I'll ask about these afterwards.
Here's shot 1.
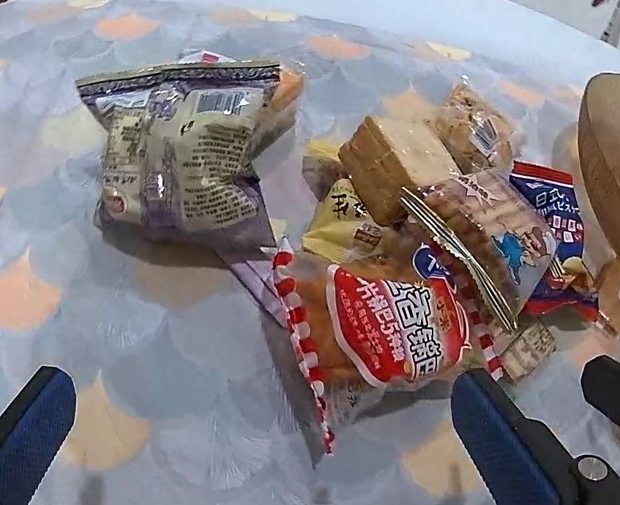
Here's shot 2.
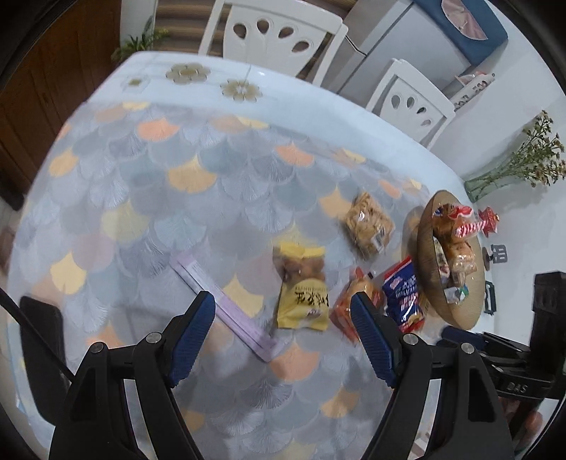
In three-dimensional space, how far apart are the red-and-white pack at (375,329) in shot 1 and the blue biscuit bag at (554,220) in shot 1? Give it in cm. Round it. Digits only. 15
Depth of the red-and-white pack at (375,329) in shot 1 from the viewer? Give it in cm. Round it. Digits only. 19
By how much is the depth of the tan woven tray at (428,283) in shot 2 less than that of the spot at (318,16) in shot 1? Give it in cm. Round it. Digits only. 15
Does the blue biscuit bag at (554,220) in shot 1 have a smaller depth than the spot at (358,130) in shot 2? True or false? true
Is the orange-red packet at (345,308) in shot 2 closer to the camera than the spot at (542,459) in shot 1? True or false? false
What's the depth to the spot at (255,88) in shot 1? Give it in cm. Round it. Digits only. 21
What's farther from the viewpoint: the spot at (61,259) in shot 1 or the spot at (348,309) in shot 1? spot at (61,259) in shot 1
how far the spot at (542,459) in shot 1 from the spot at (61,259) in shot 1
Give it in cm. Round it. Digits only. 25
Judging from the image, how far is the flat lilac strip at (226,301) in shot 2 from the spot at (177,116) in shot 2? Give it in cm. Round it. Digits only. 25
